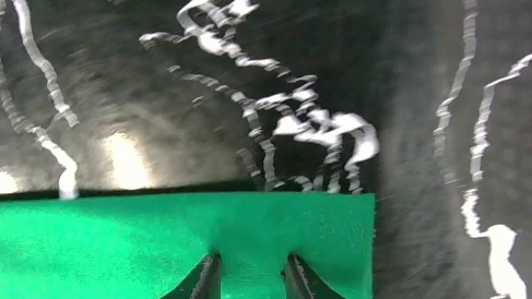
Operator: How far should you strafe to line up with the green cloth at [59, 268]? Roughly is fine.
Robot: 3 inches to the left, approximately.
